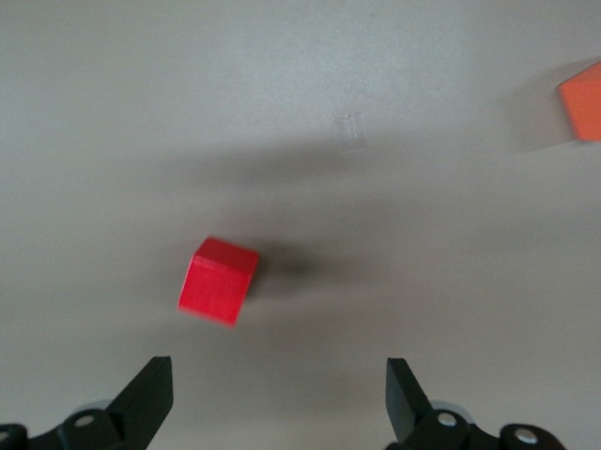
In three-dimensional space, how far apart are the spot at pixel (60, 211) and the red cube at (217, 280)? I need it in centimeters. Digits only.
15.8
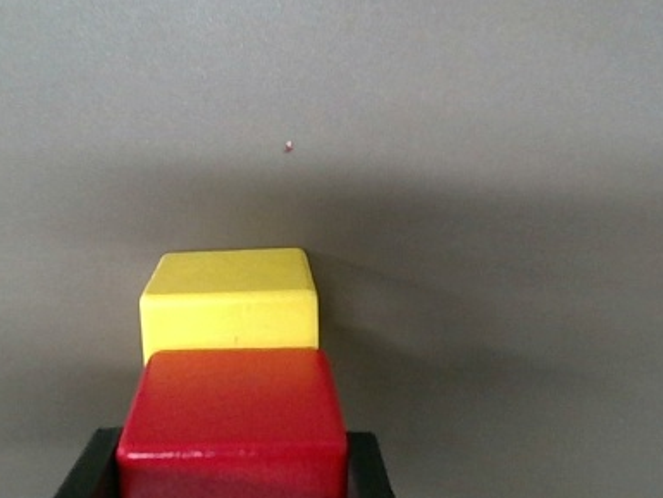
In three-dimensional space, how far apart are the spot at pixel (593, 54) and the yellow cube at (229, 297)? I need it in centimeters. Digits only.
14.1
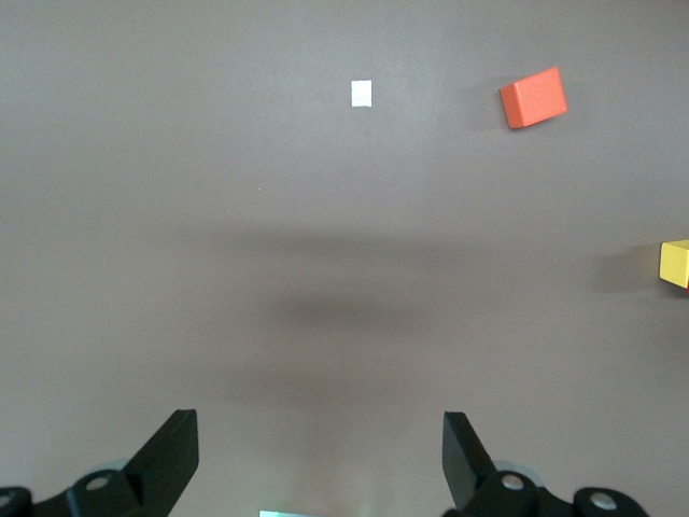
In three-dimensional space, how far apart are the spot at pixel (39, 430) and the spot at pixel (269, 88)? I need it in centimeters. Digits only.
62.0
